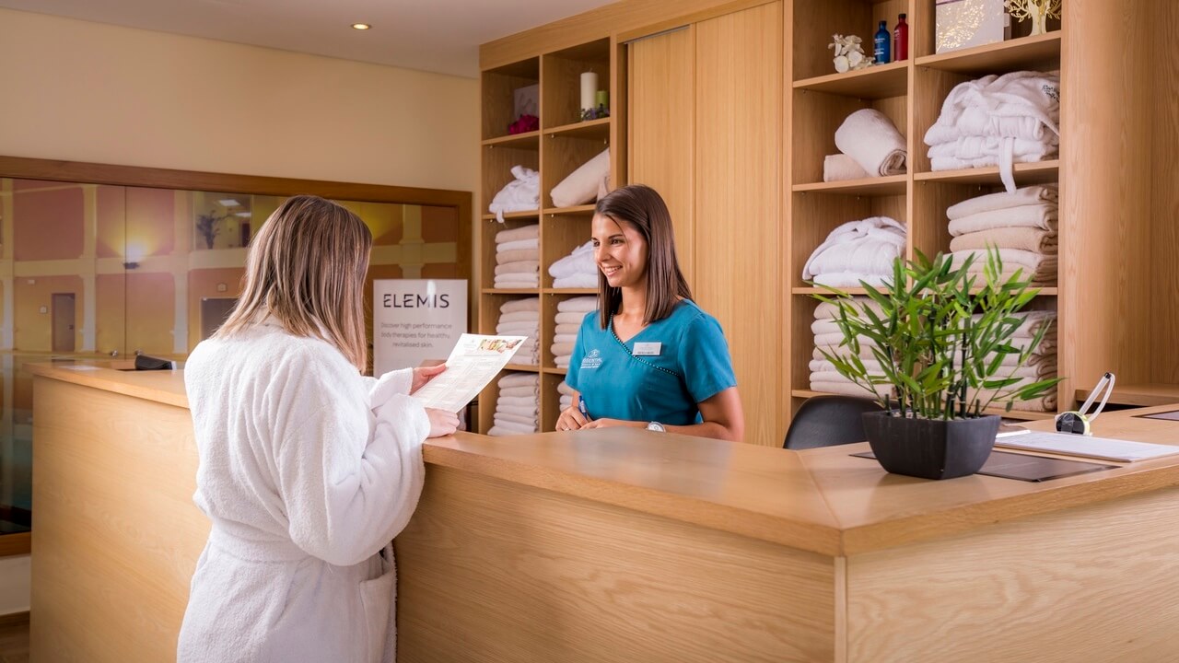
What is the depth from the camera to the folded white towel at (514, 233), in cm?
535.9
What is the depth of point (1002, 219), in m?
3.221
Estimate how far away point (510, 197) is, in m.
5.391
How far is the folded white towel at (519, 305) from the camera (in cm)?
535.7
